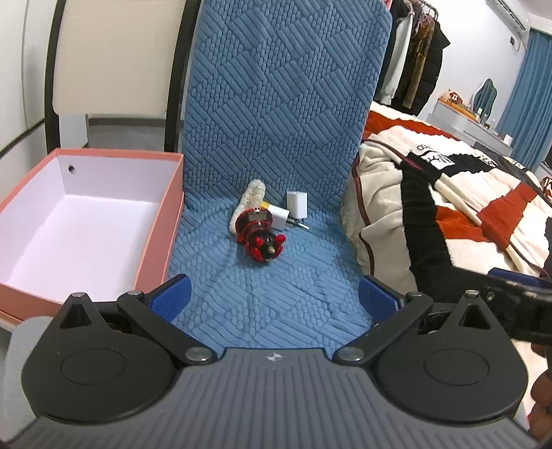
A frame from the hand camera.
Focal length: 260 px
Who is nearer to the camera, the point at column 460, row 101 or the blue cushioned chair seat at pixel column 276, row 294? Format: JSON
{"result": "blue cushioned chair seat at pixel column 276, row 294"}
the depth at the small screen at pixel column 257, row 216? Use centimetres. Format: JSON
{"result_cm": 47}
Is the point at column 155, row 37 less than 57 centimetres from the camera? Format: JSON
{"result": true}
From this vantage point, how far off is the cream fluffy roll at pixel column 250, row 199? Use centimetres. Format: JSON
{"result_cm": 53}
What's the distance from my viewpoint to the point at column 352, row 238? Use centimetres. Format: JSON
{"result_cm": 56}
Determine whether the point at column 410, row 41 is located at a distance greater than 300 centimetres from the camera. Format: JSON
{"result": false}
